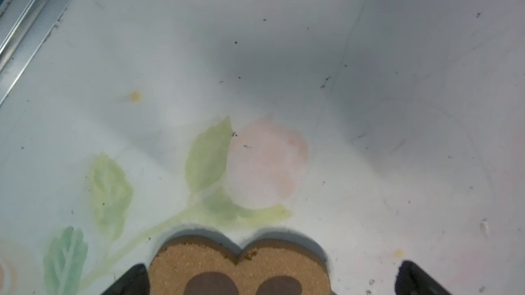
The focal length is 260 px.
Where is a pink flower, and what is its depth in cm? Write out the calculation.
Position in the image: (269, 150)
Edge pixels: (240, 206), (286, 126)
Size in the image = √((286 − 240)² + (206 − 126)²) = 92 px
True size ≈ 4.5 cm
Depth = focal length × true size ÷ size in the image = 260 × 4.5 ÷ 92 = 12.7 cm
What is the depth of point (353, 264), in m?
0.138
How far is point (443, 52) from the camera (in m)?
0.120
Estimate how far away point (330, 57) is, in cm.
12.1
